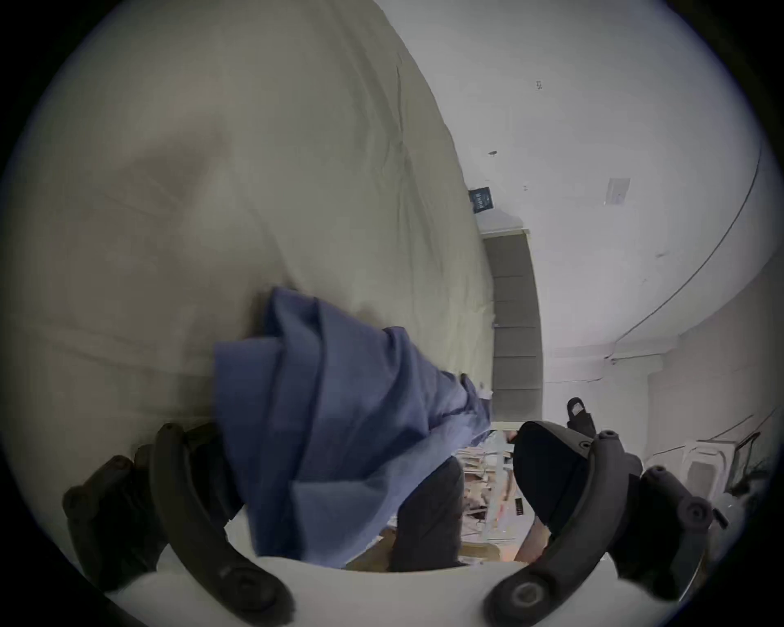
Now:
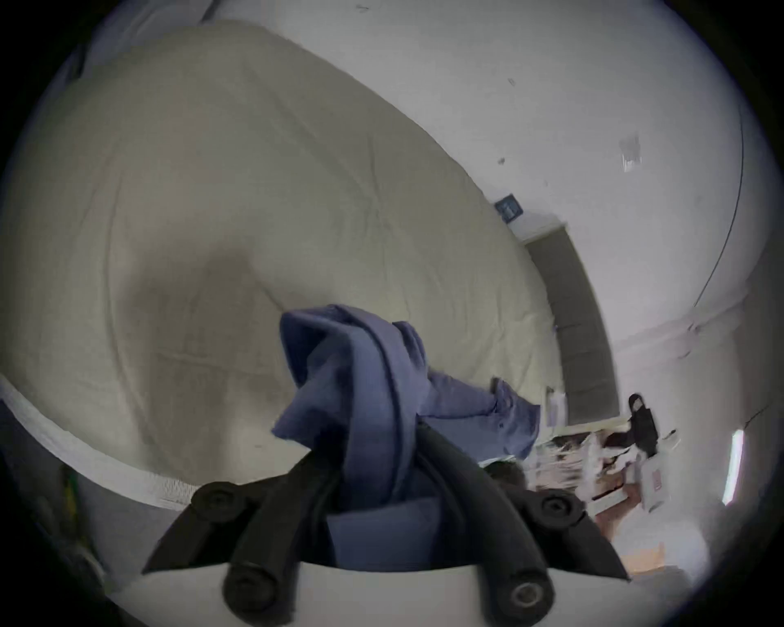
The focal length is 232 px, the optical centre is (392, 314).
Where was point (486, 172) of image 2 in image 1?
[473, 158]
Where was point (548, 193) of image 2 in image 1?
[523, 199]
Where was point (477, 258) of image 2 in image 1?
[458, 237]
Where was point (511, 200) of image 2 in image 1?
[486, 192]
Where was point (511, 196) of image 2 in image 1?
[487, 189]
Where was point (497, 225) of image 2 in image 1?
[470, 211]
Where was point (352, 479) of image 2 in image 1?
on the gripper
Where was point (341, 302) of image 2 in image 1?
[351, 239]
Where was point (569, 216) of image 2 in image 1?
[533, 227]
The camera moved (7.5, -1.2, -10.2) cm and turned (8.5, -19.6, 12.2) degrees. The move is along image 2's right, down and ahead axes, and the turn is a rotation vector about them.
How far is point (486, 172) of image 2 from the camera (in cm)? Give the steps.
In image 1: (473, 158)
Lens distortion: too large to triangulate
Depth by eye: about 98.5 cm
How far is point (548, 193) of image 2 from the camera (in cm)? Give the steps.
In image 1: (523, 199)
Lens distortion: too large to triangulate
Depth by eye: about 101.3 cm
